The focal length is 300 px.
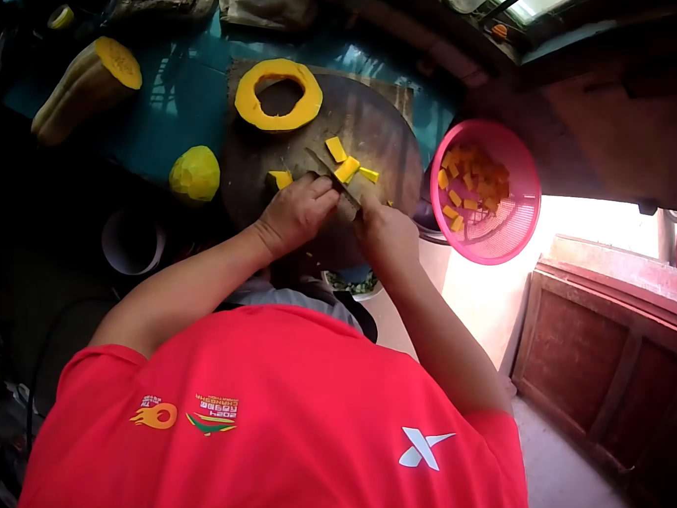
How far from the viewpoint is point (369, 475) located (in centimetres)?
15.1

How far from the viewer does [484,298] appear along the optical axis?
1.647 meters

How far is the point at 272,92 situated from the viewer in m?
0.448

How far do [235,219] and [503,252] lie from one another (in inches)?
23.22

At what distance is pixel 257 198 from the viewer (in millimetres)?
472

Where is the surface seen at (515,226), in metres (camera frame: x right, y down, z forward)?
(0.443, -0.073, 0.660)

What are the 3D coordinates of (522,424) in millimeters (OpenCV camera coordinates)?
(1135, 995, 1351)

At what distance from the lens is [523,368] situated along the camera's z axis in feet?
4.904

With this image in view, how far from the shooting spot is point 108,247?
849 mm

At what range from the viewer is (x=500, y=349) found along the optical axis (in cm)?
153.3

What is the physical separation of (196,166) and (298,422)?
40.0 centimetres

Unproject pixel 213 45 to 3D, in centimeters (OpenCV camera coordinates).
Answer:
(-22.4, -39.9, 43.4)

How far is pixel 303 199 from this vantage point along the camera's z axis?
38.9 cm

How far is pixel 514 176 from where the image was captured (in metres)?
0.679

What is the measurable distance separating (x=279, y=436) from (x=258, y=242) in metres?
0.267

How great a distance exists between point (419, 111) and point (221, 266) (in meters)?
0.458

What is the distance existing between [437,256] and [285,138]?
40.08 inches
